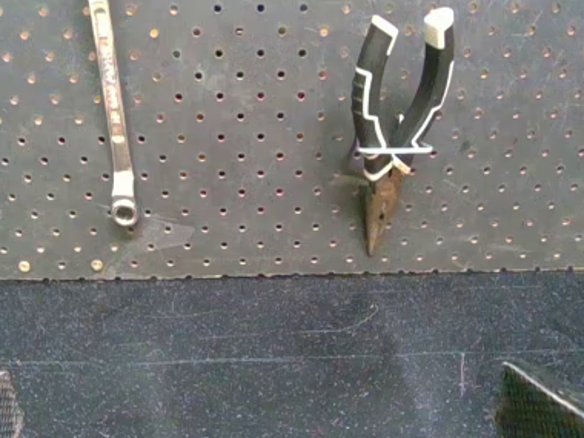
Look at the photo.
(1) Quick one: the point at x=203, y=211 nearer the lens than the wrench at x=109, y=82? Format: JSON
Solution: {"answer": false}
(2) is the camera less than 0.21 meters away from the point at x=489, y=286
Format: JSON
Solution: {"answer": false}
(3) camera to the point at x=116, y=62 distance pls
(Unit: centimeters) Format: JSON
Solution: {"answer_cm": 29.0}
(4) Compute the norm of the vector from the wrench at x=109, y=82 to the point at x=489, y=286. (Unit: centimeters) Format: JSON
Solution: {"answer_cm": 29.3}
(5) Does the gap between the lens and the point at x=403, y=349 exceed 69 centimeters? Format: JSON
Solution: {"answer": false}
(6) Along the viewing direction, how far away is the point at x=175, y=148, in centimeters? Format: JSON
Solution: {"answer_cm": 32.2}
